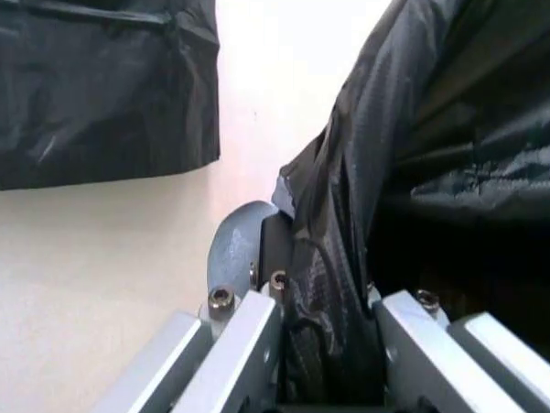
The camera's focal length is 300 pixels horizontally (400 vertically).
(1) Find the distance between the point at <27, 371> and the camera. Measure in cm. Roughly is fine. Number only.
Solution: 34
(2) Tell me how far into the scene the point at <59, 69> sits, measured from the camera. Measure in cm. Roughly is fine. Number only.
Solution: 26
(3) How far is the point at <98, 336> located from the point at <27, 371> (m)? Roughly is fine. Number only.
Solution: 0.07
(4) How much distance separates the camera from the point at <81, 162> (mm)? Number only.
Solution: 278
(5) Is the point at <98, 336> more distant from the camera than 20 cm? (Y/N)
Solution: Y
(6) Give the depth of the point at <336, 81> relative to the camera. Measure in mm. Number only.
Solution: 579
